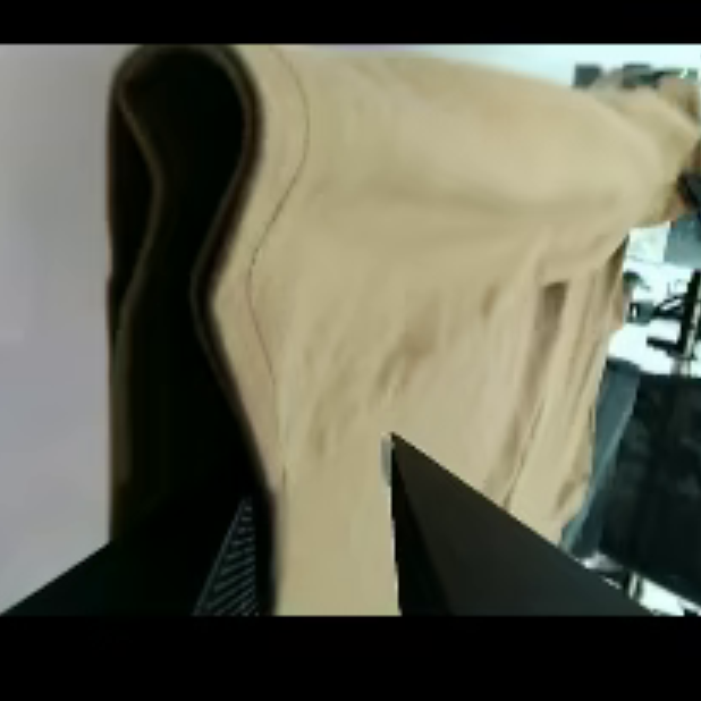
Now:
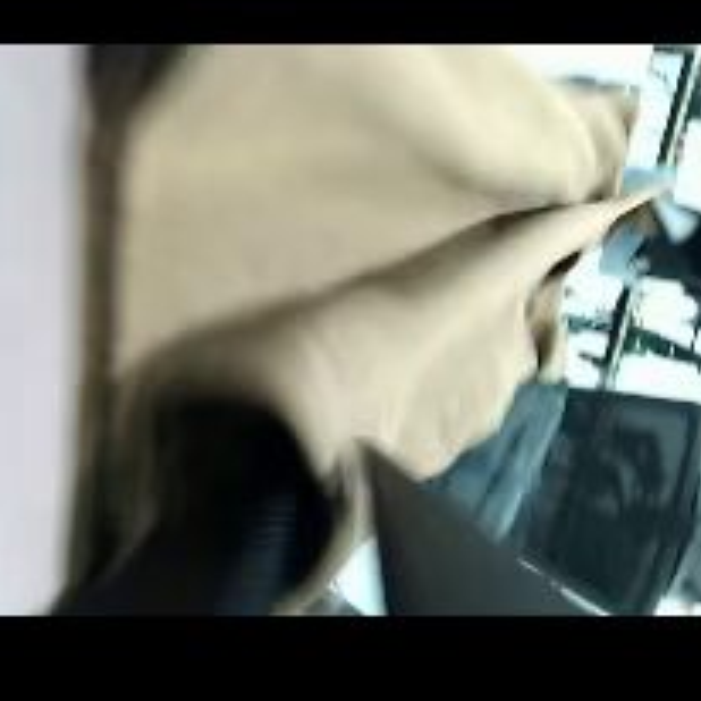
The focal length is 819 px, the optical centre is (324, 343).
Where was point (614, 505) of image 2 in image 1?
[697, 490]
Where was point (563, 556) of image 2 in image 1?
[645, 547]
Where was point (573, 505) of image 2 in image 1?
[653, 494]
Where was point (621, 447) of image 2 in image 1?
out of view
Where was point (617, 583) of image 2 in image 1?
out of view
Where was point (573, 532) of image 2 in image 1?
[655, 522]
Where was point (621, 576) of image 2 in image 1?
out of view
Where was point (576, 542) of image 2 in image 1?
[659, 532]
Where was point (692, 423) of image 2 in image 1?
out of view
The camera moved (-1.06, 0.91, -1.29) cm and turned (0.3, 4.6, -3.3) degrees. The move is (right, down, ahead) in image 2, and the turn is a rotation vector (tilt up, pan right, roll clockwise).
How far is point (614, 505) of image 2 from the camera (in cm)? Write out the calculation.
Same point in image 1: (697, 490)
Lens distortion: small
Without the rotation = (697, 490) rotated by (-0.3, -4.6, 3.3) degrees = (612, 508)
Parallax in y = 508 - 505 = 3 px, too small to triangulate
Depth ≈ 177.0 cm
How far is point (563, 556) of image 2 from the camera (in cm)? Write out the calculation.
Same point in image 1: (645, 547)
Lens distortion: small
Without the rotation = (645, 547) rotated by (-0.3, -4.6, 3.3) degrees = (560, 562)
Parallax in y = 562 - 556 = 6 px, too small to triangulate
Depth ≈ 180.5 cm
